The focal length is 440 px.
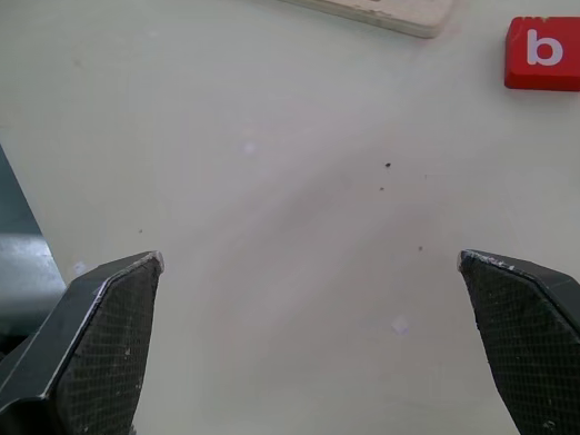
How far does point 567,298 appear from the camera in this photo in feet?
0.232

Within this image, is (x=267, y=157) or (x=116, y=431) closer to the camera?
(x=116, y=431)

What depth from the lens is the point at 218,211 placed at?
0.184 metres

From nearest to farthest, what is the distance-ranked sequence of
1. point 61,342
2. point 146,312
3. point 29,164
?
point 61,342 < point 146,312 < point 29,164

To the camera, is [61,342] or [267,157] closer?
[61,342]

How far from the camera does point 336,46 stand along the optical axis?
0.682 ft

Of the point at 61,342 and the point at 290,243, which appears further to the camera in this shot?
the point at 290,243

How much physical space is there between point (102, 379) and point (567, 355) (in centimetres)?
7.1

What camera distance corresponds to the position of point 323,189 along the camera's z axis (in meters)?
0.179

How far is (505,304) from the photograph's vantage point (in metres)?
0.083

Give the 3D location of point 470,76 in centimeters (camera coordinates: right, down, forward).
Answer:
(7.6, -5.9, 18.8)

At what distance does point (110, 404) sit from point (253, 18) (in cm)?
20.2

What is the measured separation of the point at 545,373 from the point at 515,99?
0.140m

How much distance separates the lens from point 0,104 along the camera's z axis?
0.236m

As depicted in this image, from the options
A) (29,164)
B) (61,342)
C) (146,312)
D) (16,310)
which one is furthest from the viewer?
(16,310)

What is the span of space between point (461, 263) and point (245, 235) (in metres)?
0.095

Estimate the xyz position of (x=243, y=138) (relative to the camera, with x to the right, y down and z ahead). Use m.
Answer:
(-0.020, -0.035, 0.195)

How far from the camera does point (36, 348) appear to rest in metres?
0.060

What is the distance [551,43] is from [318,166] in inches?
4.13

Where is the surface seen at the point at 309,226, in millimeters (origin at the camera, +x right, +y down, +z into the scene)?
(8, 4, 173)

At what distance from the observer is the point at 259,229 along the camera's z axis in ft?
0.579

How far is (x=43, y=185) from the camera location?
0.209 metres

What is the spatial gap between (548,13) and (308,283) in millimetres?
155
